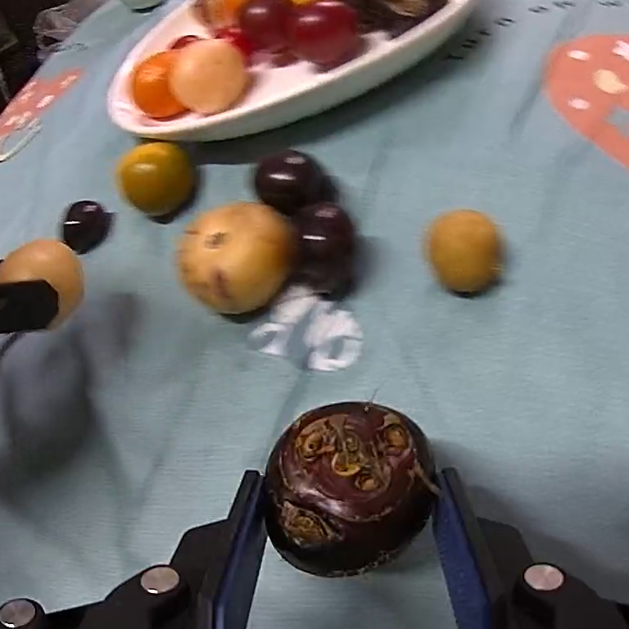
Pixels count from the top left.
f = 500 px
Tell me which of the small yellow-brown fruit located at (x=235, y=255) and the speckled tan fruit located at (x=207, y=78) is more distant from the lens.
The speckled tan fruit.
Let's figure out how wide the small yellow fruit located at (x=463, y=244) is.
25mm.
